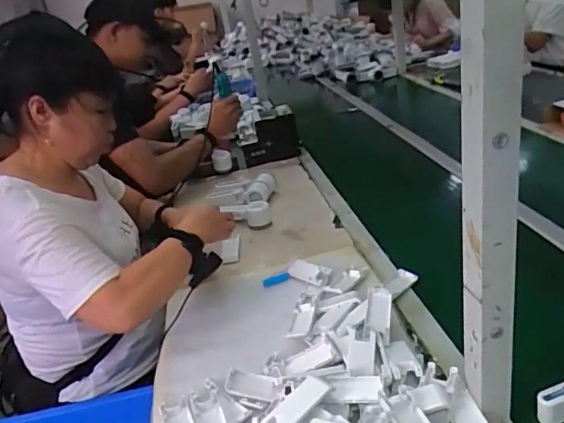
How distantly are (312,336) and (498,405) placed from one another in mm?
285

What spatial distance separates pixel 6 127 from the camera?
2.983 feet

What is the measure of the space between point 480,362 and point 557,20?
2257mm

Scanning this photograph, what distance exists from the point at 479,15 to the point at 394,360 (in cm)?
45.0

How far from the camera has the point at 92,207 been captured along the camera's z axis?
0.993 metres

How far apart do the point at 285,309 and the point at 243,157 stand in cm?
80.2

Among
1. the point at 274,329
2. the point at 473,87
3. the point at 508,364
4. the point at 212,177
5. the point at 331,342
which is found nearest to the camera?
the point at 473,87

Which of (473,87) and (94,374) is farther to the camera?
(94,374)

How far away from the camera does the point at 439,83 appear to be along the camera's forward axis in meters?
2.043

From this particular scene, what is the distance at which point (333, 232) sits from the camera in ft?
3.637

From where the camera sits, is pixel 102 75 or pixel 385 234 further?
pixel 385 234

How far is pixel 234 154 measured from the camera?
5.252ft

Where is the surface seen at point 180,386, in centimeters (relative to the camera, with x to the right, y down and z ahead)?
(-15.4, 26.7, 75.9)

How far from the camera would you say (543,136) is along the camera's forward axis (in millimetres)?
1473

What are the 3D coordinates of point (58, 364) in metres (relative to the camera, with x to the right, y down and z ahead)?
(-0.441, 0.303, 0.985)

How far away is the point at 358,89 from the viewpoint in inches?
93.62

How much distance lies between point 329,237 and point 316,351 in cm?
38.6

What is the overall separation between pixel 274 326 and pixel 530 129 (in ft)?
3.556

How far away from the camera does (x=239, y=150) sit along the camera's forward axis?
160.3 centimetres

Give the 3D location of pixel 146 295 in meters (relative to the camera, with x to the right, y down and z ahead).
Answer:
(-0.209, 0.130, 0.772)

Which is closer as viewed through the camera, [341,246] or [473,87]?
[473,87]

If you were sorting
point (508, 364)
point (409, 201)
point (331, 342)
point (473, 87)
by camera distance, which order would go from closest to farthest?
1. point (473, 87)
2. point (508, 364)
3. point (331, 342)
4. point (409, 201)

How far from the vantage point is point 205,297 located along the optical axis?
3.217ft
